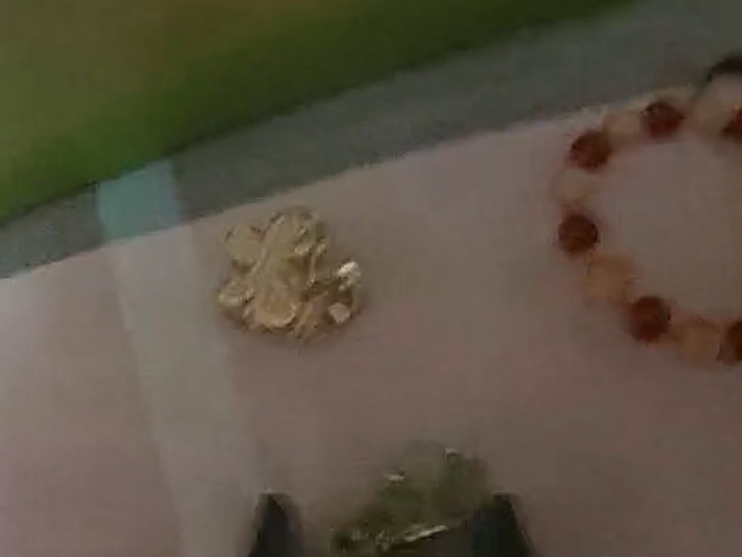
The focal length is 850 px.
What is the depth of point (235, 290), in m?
0.149
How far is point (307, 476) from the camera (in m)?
0.135
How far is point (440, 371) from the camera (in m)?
0.143
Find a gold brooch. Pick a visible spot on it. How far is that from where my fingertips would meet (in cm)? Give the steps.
Where the fingertips would meet: pixel (381, 526), depth ≈ 13.1 cm
Gold brooch: pixel (285, 290), depth ≈ 14.8 cm
Forward = object depth - fingertip depth = 14.8 - 13.1 = 1.7 cm
Right of the fingertips ≈ -1.7 cm
Down from the fingertips ≈ -3.8 cm
Distance = sqrt(forward^2 + right^2 + down^2) = sqrt(1.7^2 + (-1.7)^2 + (-3.8)^2) = 4.5 cm
